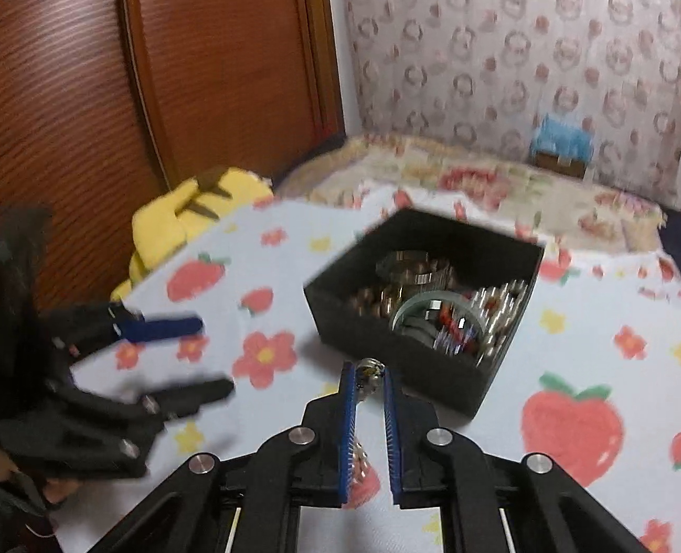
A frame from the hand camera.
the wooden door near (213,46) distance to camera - 29.9 inches.
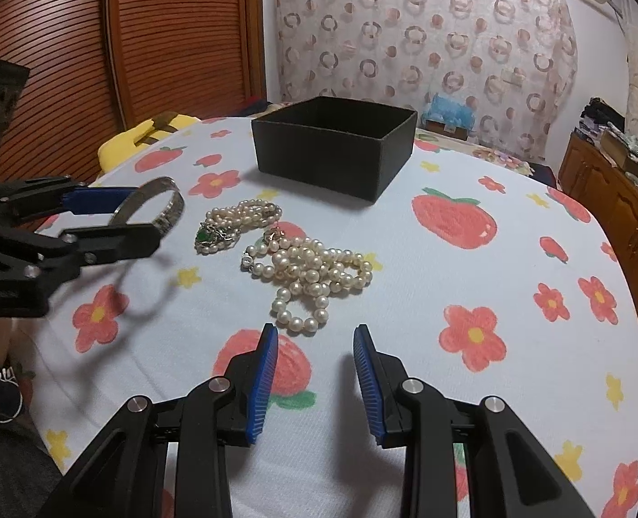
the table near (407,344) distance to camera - 5.3 inches.
